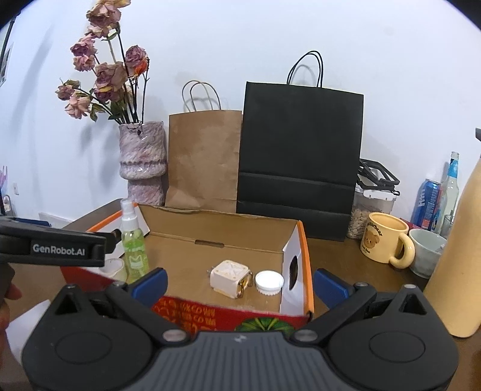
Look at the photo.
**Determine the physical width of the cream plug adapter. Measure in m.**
Approx. 0.054 m

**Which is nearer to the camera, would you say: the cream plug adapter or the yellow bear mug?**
The cream plug adapter

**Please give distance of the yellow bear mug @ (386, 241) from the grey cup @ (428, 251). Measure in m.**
Approx. 0.094 m

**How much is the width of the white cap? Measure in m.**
Approx. 0.042 m

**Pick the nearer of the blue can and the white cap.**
The white cap

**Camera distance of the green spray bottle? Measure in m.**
Approx. 0.279 m

